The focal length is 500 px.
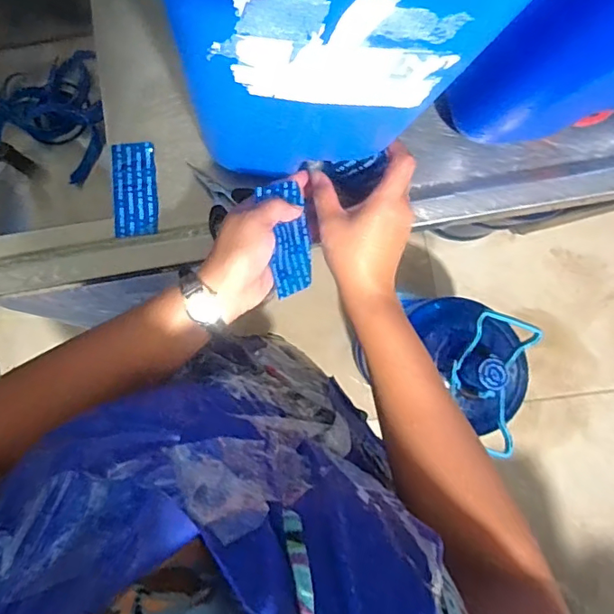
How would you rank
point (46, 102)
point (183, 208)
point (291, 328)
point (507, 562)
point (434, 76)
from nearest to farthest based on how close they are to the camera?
point (434, 76) < point (507, 562) < point (183, 208) < point (46, 102) < point (291, 328)

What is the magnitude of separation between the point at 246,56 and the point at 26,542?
0.235 m

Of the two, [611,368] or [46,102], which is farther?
[611,368]

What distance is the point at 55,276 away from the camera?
0.468 meters

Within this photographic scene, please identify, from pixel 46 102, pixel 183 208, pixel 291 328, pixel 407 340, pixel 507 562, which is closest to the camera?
pixel 507 562

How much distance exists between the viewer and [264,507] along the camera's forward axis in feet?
0.911

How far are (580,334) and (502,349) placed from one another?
0.551 metres

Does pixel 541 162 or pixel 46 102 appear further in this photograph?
pixel 46 102

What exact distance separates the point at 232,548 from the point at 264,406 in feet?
0.500

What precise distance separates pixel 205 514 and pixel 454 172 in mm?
400

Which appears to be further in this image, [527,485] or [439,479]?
[527,485]

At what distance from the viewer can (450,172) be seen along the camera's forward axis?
1.693 ft

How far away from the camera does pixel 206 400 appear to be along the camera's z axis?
0.348m

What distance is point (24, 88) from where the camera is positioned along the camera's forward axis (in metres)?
0.758

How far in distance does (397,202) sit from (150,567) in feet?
1.025

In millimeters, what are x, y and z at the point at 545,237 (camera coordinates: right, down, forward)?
(610, -208, 1426)

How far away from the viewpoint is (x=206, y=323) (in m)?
0.385

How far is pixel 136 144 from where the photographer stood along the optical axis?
1.573 feet

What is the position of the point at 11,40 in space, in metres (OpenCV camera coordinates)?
(-0.547, -0.493, 0.782)

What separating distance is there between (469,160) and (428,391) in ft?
0.806

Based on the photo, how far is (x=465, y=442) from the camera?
16.42 inches

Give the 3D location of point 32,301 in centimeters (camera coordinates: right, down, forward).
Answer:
(-46.6, -1.5, 80.3)

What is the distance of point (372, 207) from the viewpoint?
426 millimetres
